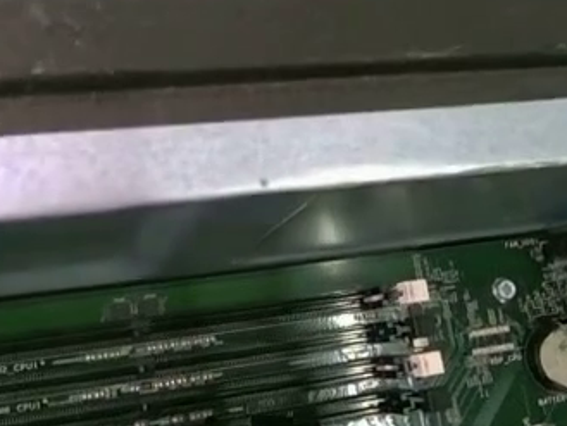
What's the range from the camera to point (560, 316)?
About 23.0 cm.
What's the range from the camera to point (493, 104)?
About 6.4 cm.
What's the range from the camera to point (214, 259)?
About 18.0 cm.
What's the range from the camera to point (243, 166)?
About 5.7 cm.
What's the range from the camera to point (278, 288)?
About 20.6 cm.
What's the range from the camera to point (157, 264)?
About 17.2 cm.
